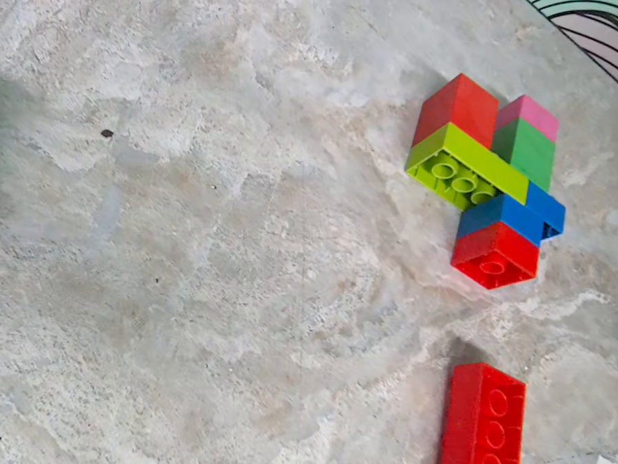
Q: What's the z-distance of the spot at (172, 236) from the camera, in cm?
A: Around 22.2 cm.
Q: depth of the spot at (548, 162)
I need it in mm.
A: 347 mm, roughly.
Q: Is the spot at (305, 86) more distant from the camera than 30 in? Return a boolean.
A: false
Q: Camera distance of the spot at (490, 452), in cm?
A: Approximately 26.3 cm.
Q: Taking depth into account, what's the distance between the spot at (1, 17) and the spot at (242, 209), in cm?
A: Roughly 15.1 cm.
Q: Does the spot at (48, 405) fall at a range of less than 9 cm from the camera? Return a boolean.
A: false
